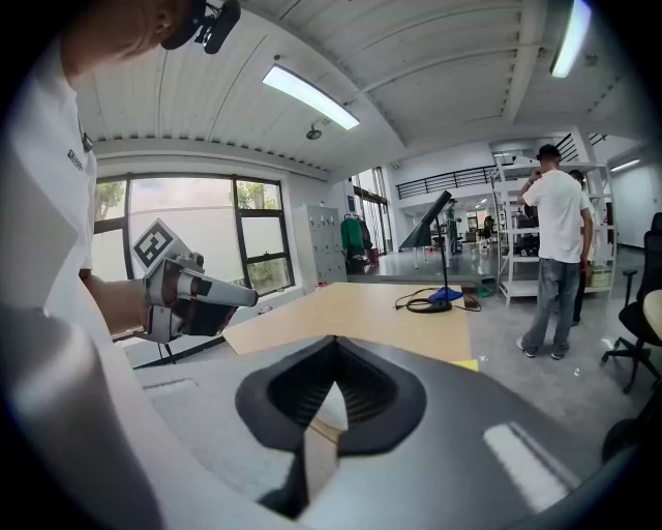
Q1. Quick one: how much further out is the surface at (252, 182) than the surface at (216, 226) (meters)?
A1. 0.42

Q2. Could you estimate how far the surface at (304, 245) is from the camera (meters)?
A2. 2.58

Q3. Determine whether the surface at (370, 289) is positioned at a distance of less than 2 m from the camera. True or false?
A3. True

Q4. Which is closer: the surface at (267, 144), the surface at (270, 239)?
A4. surface at (267, 144)

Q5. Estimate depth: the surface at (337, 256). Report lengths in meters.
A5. 2.97

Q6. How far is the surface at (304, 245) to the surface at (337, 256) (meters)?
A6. 0.70

